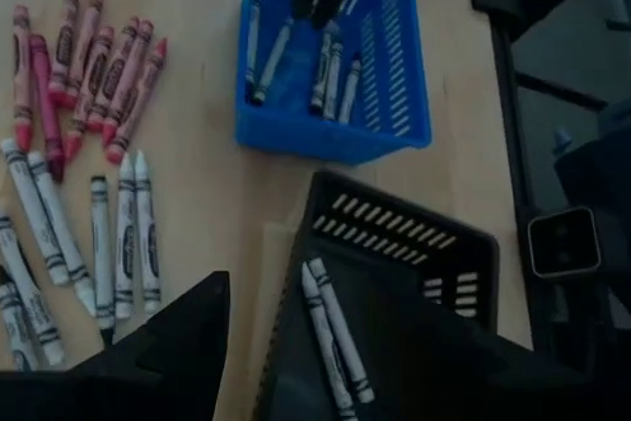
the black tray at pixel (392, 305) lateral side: Right.
